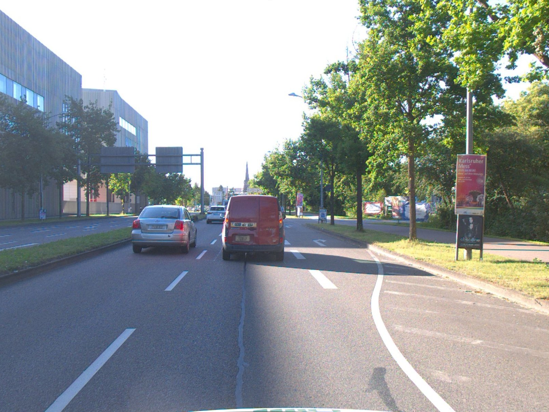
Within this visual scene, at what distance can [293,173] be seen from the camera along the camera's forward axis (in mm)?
67893

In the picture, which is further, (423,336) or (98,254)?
(98,254)

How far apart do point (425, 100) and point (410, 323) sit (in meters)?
13.9

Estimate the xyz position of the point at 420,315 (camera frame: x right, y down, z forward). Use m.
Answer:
(2.09, 1.50, 7.98)

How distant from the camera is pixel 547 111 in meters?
31.1

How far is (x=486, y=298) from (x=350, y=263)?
5.65 metres

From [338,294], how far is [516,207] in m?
22.0

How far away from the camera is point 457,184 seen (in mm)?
15381

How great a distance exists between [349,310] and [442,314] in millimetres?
1325

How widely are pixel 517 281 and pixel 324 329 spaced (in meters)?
5.40

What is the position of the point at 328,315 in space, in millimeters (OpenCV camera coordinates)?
(747, 1458, 7751)

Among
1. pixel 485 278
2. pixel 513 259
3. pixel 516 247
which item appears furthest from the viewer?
pixel 516 247

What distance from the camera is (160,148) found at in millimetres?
66729

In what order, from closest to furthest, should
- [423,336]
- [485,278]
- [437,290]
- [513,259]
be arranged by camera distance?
[423,336] < [437,290] < [485,278] < [513,259]

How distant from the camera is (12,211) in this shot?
62.7 meters

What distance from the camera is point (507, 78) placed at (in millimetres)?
18560

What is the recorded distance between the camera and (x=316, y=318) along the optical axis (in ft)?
24.9

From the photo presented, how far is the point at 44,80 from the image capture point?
72.8 meters

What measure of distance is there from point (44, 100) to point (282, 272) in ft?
227

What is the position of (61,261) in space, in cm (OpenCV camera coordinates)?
(-507, 126, 1317)

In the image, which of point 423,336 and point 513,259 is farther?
point 513,259

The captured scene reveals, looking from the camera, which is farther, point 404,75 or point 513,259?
point 404,75

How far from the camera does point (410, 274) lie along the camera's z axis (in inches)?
491
